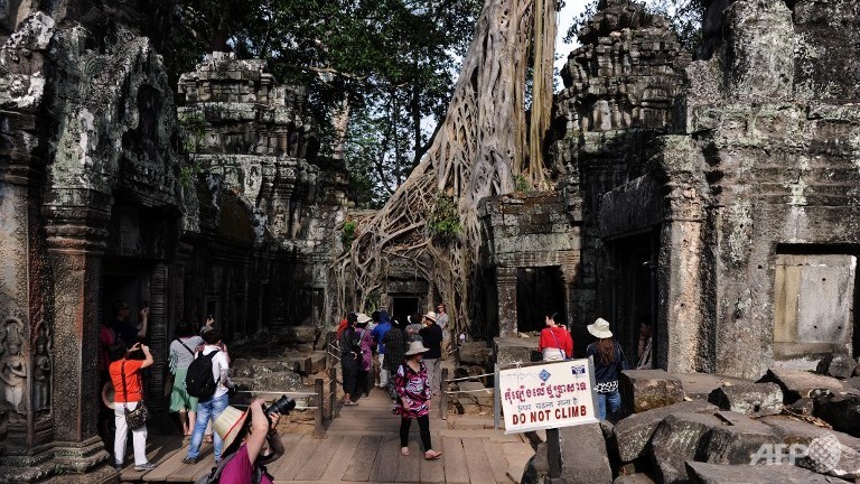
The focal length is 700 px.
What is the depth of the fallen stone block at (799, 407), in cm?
441.8
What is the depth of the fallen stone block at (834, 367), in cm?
515.0
